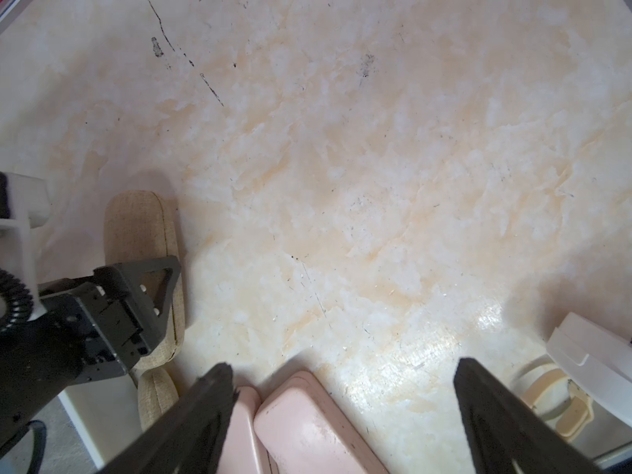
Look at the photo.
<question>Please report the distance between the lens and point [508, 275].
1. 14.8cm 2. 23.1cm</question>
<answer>2</answer>
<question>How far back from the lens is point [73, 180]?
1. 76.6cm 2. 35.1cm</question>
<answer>2</answer>
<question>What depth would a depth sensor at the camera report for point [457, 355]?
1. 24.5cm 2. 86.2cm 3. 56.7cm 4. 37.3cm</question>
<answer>1</answer>
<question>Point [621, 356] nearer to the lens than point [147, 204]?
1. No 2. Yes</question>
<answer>2</answer>
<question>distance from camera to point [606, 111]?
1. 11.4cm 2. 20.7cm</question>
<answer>2</answer>
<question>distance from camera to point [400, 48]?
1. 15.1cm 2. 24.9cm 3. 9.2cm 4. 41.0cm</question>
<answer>2</answer>
